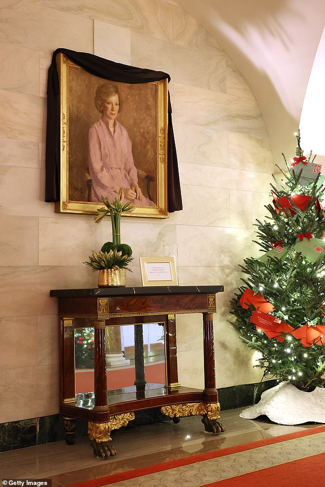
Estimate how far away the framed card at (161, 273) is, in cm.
396.3
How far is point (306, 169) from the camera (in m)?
4.69
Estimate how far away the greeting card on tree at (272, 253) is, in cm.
453.9
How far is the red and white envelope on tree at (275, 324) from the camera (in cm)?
444.5
